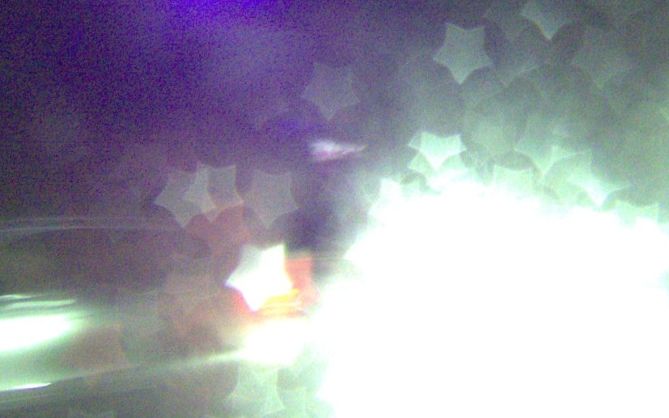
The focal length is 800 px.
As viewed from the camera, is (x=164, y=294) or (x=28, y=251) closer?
(x=28, y=251)

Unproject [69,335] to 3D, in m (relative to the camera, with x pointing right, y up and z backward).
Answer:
(-1.79, -0.82, -5.51)

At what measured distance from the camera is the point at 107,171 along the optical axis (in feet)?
106

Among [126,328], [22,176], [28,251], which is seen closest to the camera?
[28,251]

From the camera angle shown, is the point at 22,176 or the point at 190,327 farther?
the point at 22,176

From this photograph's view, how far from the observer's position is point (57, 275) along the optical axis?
18.1ft

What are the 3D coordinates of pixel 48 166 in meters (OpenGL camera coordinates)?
(-10.90, 1.55, -31.20)

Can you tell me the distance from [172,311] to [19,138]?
94.7ft

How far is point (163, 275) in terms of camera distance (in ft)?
19.8

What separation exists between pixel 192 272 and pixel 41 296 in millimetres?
1237

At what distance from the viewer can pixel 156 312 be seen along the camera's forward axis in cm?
592

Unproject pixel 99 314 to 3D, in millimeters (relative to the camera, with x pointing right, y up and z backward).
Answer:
(-1636, -712, -5671)

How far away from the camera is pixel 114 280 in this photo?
5.96m

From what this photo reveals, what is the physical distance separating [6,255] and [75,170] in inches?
1069

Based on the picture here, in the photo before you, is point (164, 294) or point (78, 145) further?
point (78, 145)

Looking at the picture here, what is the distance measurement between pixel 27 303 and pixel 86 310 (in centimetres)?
39

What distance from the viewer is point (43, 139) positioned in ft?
103

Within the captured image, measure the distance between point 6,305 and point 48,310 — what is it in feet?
0.85

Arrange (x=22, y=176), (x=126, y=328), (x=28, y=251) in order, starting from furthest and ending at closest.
(x=22, y=176)
(x=126, y=328)
(x=28, y=251)

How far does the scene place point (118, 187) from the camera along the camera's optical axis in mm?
32374

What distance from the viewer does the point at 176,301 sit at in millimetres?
6032

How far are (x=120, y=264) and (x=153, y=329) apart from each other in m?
0.56

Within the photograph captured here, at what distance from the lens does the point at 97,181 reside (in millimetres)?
31964
